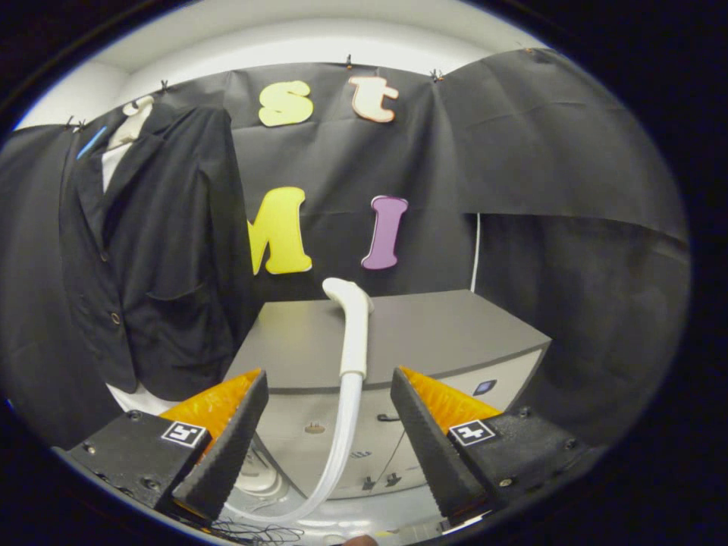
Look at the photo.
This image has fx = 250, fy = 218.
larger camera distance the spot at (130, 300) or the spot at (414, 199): The spot at (414, 199)
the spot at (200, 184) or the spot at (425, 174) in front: The spot at (200, 184)
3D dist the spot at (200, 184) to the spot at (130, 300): 24 centimeters
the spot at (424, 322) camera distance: 45 centimeters
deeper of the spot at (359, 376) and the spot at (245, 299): The spot at (245, 299)
